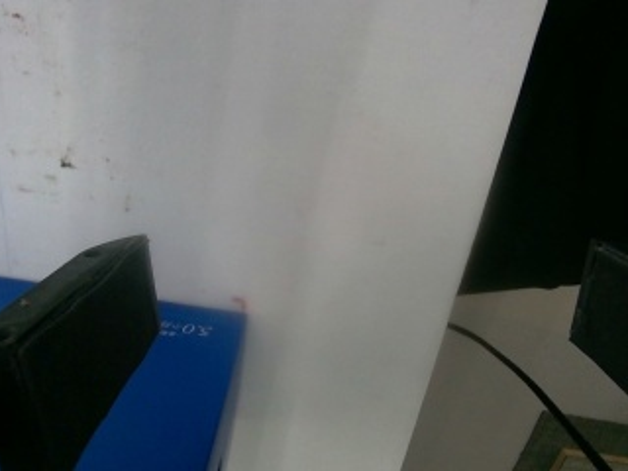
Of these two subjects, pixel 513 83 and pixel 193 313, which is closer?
pixel 513 83

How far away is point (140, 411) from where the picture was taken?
0.201 metres

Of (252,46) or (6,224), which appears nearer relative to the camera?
(252,46)

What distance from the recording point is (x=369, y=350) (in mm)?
303

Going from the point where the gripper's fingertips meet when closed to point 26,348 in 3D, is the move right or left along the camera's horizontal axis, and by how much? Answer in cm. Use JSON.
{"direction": "left", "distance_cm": 4.9}

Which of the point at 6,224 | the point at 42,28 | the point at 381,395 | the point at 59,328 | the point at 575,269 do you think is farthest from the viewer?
the point at 575,269

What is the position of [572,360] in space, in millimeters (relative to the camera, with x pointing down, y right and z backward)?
(341, 705, -1141)

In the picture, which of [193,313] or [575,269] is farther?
[575,269]

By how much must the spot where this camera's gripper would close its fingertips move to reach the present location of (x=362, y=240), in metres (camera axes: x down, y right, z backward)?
(-0.004, 0.019, -0.160)

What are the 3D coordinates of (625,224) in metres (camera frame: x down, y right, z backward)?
(-0.010, 0.283, -0.379)

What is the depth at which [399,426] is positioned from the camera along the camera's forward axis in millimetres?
327

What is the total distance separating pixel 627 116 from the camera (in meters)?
0.348

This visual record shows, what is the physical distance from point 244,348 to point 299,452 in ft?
0.346

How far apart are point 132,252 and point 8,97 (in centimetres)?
22.5

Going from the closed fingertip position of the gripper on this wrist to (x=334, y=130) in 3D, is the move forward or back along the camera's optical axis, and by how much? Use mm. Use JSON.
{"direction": "forward", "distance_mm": 136}

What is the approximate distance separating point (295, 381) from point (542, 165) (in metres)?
0.283

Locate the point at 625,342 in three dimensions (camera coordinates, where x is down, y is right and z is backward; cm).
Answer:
(2.0, 5.9, -7.9)

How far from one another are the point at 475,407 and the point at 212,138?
1222 mm

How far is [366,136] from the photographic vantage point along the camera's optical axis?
0.822 ft

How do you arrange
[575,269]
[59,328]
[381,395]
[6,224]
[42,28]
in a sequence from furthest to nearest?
[575,269], [381,395], [6,224], [42,28], [59,328]

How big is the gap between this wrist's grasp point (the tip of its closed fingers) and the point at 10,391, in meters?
0.078

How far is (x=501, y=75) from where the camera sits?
23.9 centimetres

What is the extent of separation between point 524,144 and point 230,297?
0.285 metres

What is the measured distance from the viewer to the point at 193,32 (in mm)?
230

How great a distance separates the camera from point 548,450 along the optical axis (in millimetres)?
1270

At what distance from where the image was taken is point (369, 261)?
279mm
